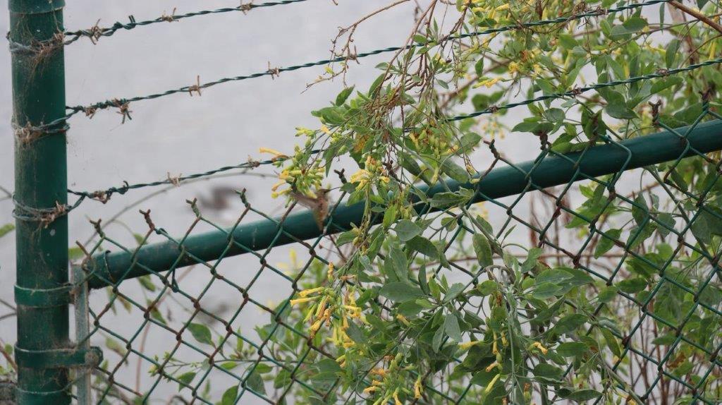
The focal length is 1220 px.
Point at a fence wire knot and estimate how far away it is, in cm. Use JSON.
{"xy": [38, 46], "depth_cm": 140.1}
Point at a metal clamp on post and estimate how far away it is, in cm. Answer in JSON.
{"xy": [59, 357], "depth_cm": 146.7}
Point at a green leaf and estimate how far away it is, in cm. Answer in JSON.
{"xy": [581, 395], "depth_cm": 133.7}
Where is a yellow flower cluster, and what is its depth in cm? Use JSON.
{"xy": [328, 311], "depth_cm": 126.3}
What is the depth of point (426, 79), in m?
1.359
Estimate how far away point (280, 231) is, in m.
1.431
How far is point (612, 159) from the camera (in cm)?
141.1
